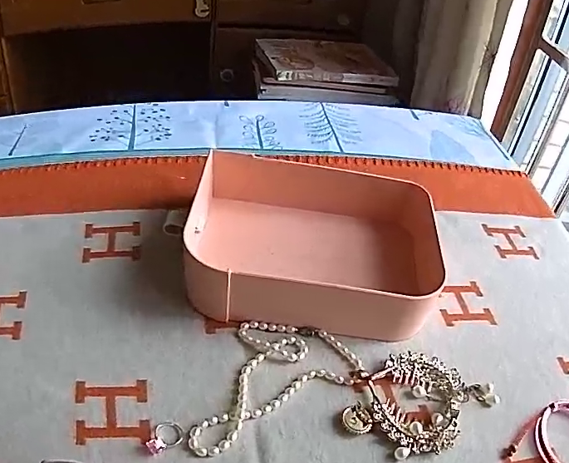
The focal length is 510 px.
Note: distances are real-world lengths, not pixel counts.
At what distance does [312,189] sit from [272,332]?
134 millimetres

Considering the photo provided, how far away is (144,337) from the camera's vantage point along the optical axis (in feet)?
1.036

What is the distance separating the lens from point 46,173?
436 millimetres

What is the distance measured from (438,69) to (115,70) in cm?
96.1

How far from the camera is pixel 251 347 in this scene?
32.1cm

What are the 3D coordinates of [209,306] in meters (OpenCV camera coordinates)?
(-0.048, 0.048, 0.325)

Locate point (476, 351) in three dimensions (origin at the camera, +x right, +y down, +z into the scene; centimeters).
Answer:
(13.8, 8.0, 34.0)

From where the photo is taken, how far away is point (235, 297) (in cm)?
31.7

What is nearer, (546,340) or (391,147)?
(546,340)

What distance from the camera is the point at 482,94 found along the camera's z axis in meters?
0.743

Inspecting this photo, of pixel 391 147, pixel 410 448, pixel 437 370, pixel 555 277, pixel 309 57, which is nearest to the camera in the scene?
pixel 410 448

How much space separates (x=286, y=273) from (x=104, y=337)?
137 millimetres

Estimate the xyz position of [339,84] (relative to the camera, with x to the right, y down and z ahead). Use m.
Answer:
(0.102, -0.272, 0.911)

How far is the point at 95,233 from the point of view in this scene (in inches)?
15.11

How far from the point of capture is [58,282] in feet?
1.125

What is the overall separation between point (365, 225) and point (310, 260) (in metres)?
0.067

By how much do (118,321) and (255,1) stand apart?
3.072 feet

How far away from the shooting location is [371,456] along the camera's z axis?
10.69 inches

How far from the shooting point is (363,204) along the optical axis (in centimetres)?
41.6

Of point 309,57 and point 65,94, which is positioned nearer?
point 309,57

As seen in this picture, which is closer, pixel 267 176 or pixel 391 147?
pixel 267 176

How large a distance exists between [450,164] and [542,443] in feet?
1.029

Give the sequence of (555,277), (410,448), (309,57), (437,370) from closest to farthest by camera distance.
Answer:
(410,448) → (437,370) → (555,277) → (309,57)
